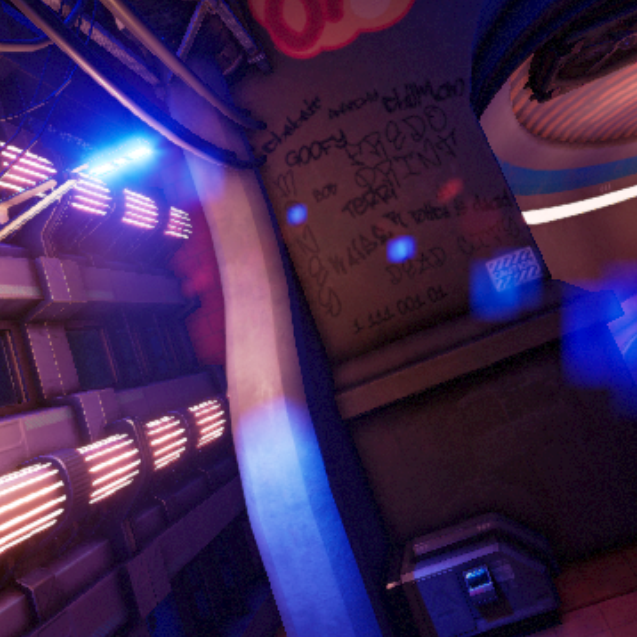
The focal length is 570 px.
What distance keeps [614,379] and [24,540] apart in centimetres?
909

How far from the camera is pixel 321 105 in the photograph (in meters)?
11.5

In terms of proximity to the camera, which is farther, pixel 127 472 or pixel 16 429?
pixel 127 472

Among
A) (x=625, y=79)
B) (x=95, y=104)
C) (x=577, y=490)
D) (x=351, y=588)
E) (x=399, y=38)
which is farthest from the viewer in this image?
(x=625, y=79)

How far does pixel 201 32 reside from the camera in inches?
389

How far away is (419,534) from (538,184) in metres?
27.2

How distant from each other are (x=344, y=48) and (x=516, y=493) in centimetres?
927

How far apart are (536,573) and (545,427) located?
2.50 m

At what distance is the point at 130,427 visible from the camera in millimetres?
9138

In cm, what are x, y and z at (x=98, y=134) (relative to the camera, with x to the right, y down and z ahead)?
(-534, -454, 1355)

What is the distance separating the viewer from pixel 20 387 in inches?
352

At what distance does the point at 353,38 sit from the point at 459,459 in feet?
28.4

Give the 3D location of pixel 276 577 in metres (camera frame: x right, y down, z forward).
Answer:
(-0.50, 3.15, 7.77)

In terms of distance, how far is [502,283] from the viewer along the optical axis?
10.8 metres

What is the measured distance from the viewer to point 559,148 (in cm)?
3079

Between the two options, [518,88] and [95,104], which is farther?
[518,88]

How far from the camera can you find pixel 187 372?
13.9 m

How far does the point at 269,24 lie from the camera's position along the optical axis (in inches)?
463

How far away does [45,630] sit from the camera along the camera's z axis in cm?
733

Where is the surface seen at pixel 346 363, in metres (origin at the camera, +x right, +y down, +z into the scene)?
(0.56, 0.81, 11.41)

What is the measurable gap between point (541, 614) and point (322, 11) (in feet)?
38.0

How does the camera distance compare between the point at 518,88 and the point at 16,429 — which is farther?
the point at 518,88

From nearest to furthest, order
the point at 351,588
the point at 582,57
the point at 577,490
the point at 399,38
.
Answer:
the point at 351,588, the point at 577,490, the point at 399,38, the point at 582,57
